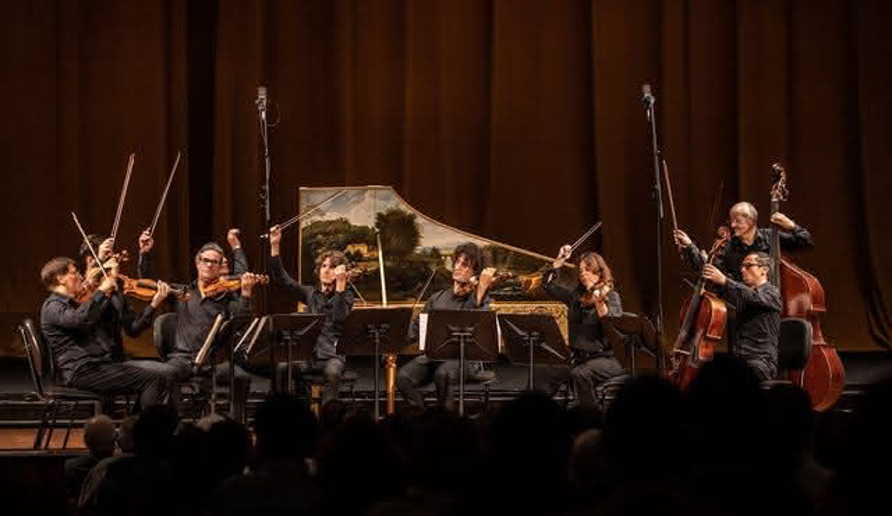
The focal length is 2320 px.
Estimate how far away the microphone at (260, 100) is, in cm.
1486.7
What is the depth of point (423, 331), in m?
14.695
